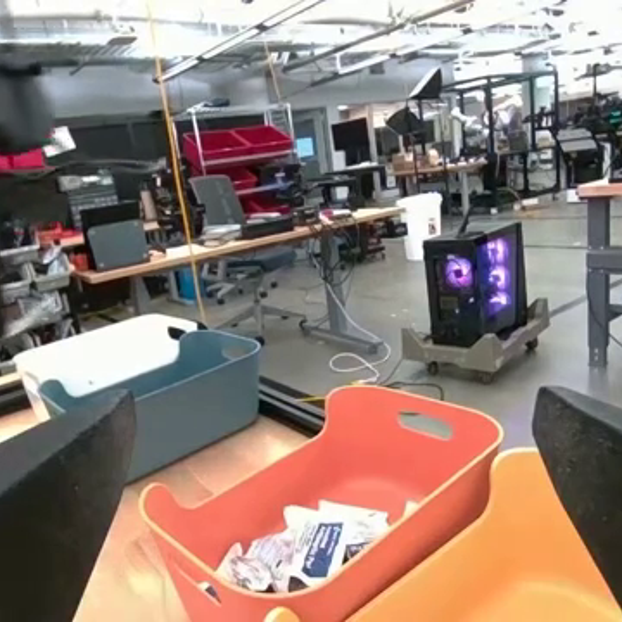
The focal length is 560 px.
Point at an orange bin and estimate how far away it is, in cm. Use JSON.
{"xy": [377, 465], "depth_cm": 43.9}
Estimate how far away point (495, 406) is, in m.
2.116
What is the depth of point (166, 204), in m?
3.594
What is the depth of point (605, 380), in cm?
216.8
